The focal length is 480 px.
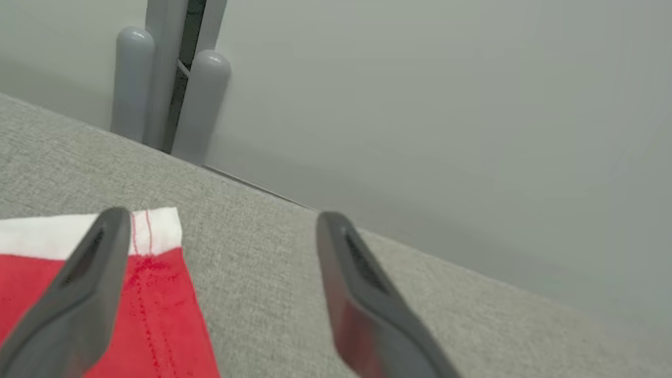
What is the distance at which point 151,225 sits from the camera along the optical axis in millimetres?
186

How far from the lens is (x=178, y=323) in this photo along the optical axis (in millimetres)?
163

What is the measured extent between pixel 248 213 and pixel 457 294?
0.347 ft

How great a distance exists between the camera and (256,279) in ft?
0.63

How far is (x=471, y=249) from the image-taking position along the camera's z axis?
625 millimetres

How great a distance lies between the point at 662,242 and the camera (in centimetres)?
58.8

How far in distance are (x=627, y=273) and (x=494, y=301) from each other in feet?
1.49

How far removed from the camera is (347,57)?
1.503 feet

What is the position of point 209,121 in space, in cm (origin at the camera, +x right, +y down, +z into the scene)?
(-14.0, -7.6, 52.0)

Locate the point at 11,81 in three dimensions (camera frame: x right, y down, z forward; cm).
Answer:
(-36.2, -12.3, 47.8)

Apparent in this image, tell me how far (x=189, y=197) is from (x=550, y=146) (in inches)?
16.03

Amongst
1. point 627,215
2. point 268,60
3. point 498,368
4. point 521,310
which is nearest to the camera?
point 498,368

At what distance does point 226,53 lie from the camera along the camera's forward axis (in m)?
0.46

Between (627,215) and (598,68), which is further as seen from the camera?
(627,215)

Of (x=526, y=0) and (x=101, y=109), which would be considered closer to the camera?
(x=526, y=0)

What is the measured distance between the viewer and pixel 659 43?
17.16 inches

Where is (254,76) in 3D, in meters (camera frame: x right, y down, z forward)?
(-0.082, -0.114, 0.481)

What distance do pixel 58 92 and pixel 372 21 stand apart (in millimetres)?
345

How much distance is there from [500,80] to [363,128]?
0.13m

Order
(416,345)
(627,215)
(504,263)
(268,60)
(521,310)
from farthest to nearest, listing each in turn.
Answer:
(504,263)
(627,215)
(268,60)
(521,310)
(416,345)

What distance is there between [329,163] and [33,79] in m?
0.34

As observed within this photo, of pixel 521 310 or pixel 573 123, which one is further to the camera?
pixel 573 123

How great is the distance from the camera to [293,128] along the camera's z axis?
1.716 feet
